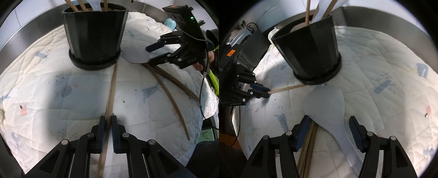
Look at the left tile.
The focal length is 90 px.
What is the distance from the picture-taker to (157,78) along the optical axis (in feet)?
0.550

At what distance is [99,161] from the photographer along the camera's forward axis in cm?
9.6

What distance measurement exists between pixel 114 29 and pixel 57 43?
0.174 metres

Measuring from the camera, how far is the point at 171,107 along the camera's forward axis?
144 mm

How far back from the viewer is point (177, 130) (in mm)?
125

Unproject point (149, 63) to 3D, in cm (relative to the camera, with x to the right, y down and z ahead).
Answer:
(8.9, -5.9, 17.4)

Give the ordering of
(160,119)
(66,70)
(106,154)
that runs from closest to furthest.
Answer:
1. (106,154)
2. (160,119)
3. (66,70)

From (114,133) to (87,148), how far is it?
0.108 feet

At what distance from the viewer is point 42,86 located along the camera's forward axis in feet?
0.441

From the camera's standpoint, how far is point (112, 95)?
0.467 feet

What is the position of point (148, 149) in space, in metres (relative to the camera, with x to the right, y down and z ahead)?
(0.036, 0.053, 0.057)

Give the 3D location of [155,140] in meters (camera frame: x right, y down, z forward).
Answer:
(0.083, 0.089, 0.116)

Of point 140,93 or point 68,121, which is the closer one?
point 68,121

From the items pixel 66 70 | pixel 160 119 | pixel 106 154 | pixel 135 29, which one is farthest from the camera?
pixel 135 29

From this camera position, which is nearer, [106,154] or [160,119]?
[106,154]

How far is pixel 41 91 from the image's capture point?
5.12 inches

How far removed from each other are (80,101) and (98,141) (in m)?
0.078

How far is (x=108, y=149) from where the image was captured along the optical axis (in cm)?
10.6

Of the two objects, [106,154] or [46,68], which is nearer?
[106,154]

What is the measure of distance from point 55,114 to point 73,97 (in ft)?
0.146

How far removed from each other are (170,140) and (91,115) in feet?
0.535

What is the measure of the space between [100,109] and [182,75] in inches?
10.00

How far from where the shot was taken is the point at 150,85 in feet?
0.525
